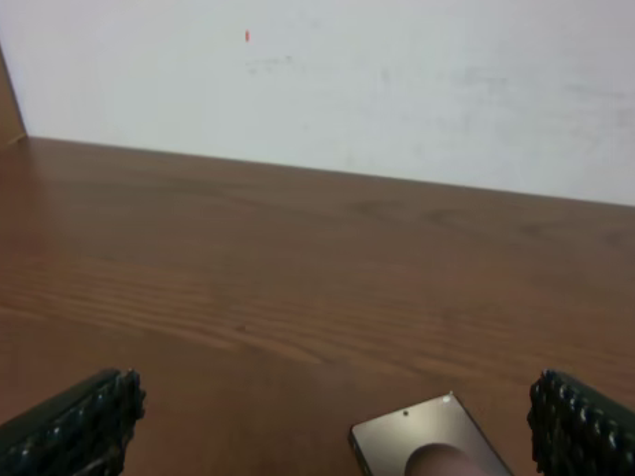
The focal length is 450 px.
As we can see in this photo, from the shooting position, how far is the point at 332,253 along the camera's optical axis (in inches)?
17.83

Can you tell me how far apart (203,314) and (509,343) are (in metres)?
0.25

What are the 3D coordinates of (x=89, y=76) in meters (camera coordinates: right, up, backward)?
(-0.310, 0.221, -0.617)

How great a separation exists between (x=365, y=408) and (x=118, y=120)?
54.7cm

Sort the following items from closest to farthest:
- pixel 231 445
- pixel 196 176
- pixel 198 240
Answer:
pixel 231 445
pixel 198 240
pixel 196 176

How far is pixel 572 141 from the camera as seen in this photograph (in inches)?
21.88

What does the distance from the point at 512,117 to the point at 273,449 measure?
484 millimetres

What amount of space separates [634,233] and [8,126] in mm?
846

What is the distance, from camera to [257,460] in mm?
262

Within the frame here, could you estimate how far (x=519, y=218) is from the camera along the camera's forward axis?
1.756ft

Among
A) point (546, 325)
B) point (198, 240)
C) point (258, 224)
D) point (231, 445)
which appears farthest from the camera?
point (258, 224)

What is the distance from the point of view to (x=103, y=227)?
0.47 meters

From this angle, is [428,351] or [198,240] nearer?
[428,351]

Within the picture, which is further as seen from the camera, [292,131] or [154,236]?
[292,131]

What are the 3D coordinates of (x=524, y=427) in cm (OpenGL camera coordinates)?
(13.6, -12.4, -28.5)

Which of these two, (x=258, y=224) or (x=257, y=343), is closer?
(x=257, y=343)

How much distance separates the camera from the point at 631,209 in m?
0.58

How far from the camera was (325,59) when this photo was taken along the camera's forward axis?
1.816 ft

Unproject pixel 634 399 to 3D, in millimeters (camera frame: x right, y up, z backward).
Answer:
(227, -116, -306)

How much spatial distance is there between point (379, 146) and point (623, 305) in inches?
13.37

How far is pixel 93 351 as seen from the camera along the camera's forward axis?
0.33 meters

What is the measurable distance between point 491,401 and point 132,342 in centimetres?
26.3

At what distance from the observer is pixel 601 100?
1.725ft
